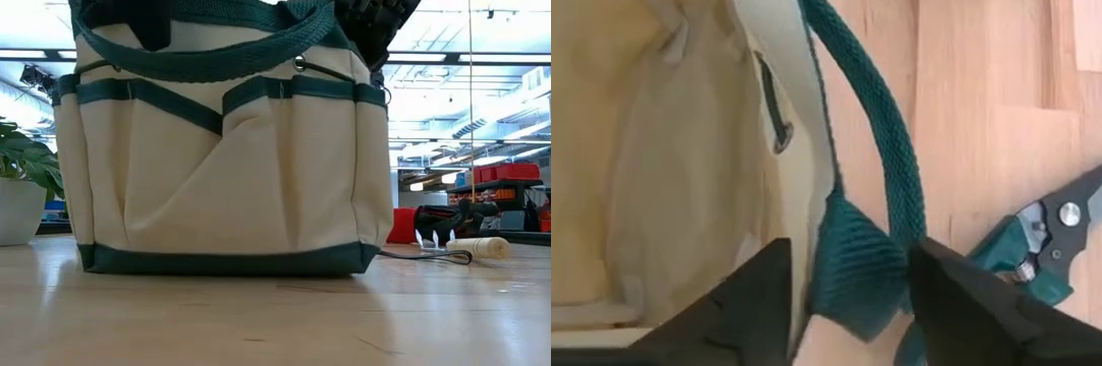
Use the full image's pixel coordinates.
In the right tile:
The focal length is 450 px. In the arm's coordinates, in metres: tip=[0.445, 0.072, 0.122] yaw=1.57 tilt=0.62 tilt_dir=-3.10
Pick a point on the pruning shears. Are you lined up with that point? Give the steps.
Pruning shears: at (1048, 244)
Going straight down, the gripper lands at: (854, 255)
Gap right in the picture ~ 0.106 m
Gap up in the picture ~ 0.017 m
Picture right, in the arm's axes = (cos(yaw), sin(yaw)) = (cos(1.57), sin(1.57)) = (0.001, 1.000)
Picture up, in the arm's axes = (-sin(yaw), cos(yaw)) = (-1.000, 0.001)
Move = gap right * picture right + gap up * picture up = 0.106 * (0.001, 1.000) + 0.017 * (-1.000, 0.001) = (-0.017, 0.106) m
Target = tip + move = (0.445, 0.072) + (-0.017, 0.106) = (0.428, 0.178) m
Distance to move = sqrt((-0.017)**2 + 0.106**2) = 0.107 m
Lined up (within 0.02 m)? 0.107 >= 0.02, so no
